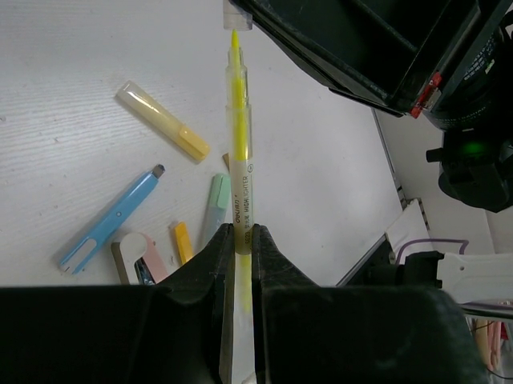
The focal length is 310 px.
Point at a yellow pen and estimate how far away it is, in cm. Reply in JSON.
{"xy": [237, 108], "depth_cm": 11.8}
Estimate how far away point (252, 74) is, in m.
0.47
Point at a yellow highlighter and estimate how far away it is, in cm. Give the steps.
Position in the image: (131, 94)
Opposite edges: (122, 87), (206, 155)
Size in pixels = sqrt((206 - 122)^2 + (155 - 87)^2) = 108 px
Real size ≈ 11.8 cm
Distance from the camera = focal length * real size / size in pixels = 310 * 11.8 / 108 = 33.9 cm
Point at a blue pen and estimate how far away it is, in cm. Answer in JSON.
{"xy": [75, 260], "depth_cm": 27.6}
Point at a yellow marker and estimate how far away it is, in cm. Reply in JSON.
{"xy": [180, 230], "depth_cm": 35.2}
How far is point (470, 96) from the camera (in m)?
0.18
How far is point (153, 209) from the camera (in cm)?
34.1
